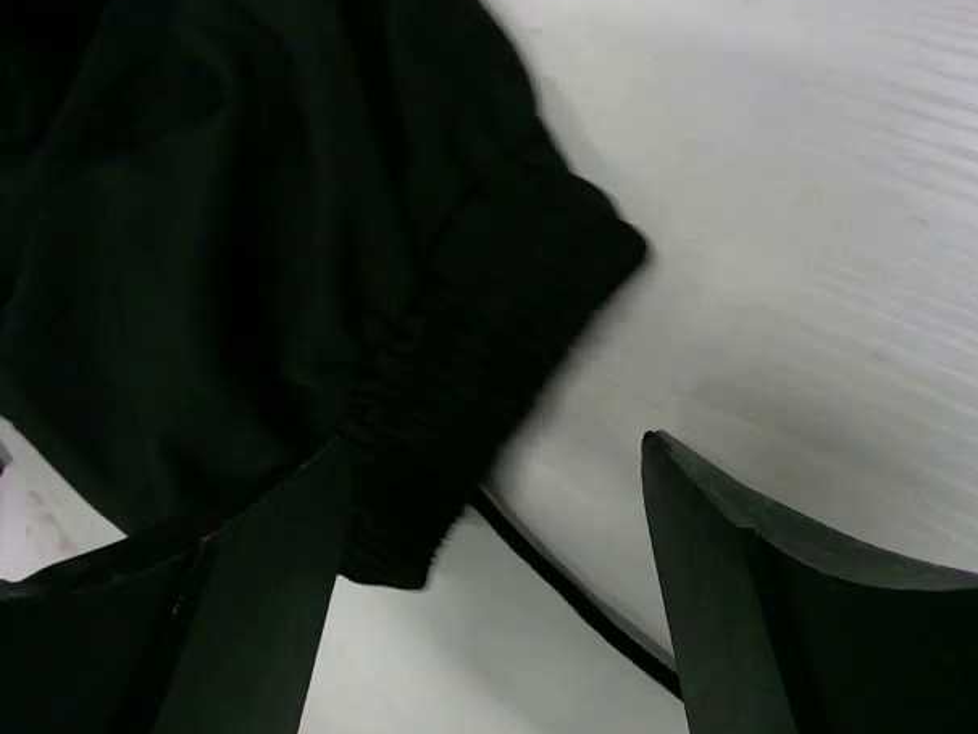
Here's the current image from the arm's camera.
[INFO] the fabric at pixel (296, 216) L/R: Left
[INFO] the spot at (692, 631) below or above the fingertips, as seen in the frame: Below
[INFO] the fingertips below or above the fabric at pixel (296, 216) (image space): Below
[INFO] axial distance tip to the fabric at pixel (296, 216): 8.8cm
